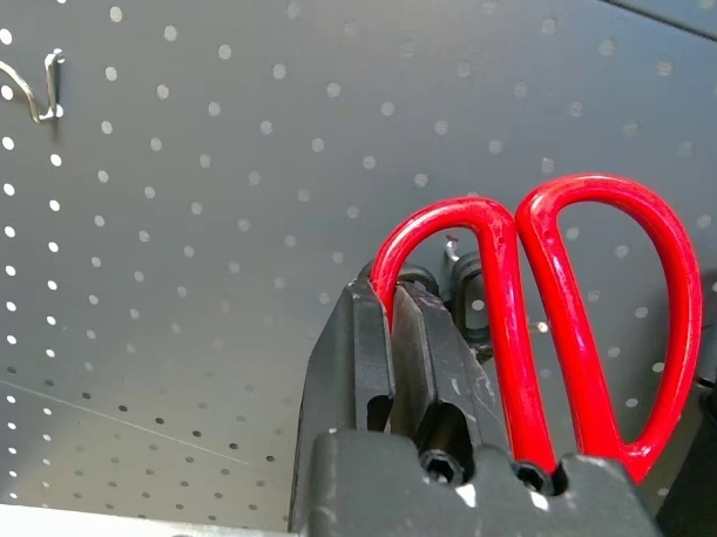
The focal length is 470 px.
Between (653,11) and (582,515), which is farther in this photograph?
(653,11)

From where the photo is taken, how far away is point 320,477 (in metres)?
0.055

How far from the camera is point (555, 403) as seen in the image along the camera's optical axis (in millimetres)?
237

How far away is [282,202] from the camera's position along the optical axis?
21.3cm

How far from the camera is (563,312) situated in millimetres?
98

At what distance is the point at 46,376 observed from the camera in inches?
10.99

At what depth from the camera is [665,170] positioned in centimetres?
18.7

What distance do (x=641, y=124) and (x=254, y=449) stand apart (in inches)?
10.32

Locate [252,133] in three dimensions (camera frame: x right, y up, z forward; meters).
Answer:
(-0.046, 0.059, 0.201)

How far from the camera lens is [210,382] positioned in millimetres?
264

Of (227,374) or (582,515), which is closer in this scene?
(582,515)

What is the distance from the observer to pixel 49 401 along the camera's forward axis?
0.287m

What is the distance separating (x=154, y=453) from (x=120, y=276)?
128 millimetres

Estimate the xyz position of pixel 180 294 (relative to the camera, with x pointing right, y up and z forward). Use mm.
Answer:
(-94, -14, 241)

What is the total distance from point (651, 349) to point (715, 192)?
0.076m

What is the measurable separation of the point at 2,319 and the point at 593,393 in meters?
0.306

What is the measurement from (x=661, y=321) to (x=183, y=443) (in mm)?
274

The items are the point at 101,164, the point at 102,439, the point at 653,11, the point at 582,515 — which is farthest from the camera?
the point at 102,439

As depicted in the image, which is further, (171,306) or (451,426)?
(171,306)

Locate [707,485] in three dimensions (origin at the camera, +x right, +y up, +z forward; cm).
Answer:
(18.5, -11.6, 24.6)

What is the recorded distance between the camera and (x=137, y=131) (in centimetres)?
20.7

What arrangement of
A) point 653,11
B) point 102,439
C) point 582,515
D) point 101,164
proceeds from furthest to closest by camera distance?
point 102,439, point 101,164, point 653,11, point 582,515

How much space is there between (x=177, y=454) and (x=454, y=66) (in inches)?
10.82
